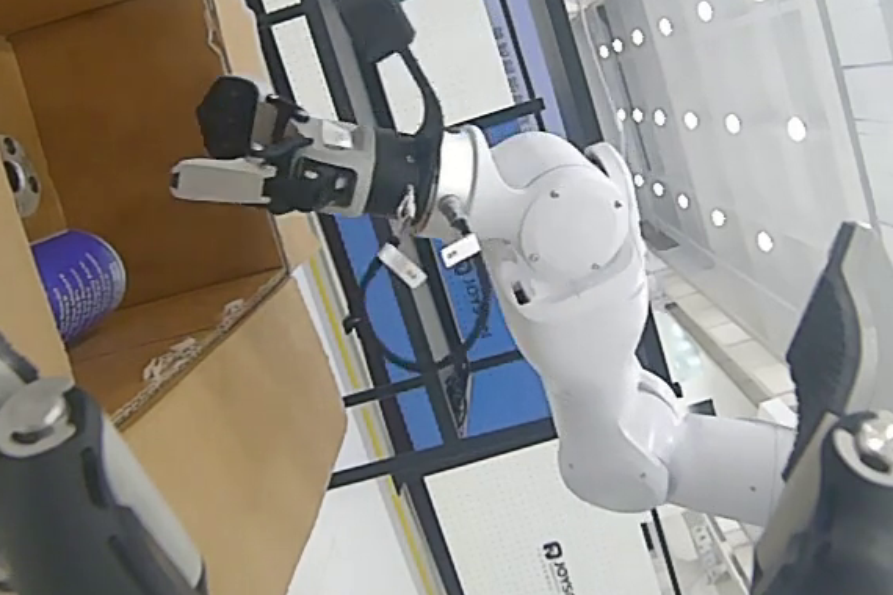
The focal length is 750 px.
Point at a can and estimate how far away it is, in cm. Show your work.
Location: (82, 271)
Edge pixels: (68, 231), (99, 321)
Size in the image = √((99 − 68)² + (321 − 231)²) = 95 px
Physical size ≈ 5.8 cm
Distance = focal length × physical size / size in the image = 750 × 5.8 / 95 = 45.8 cm
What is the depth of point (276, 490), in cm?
38.3
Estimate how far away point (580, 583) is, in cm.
363.8
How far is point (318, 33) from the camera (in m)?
1.094
